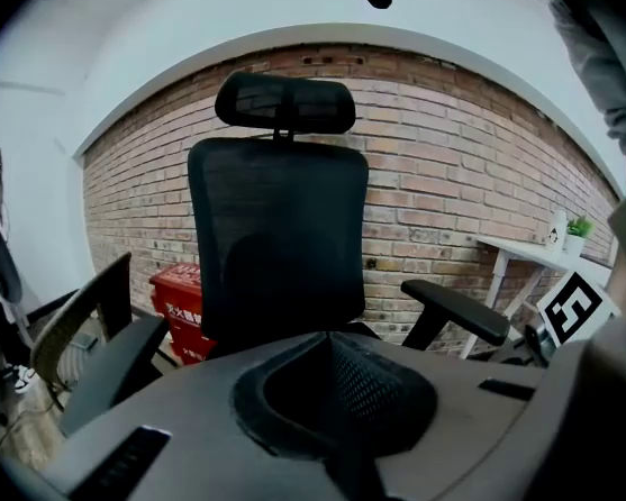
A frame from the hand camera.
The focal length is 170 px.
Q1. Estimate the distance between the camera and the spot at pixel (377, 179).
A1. 22 in

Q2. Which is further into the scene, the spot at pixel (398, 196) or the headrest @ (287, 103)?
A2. the spot at pixel (398, 196)

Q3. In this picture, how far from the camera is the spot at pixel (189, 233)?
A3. 29 in

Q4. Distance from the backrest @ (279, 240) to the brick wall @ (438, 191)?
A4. 24 in

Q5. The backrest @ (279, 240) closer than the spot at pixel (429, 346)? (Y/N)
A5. Y

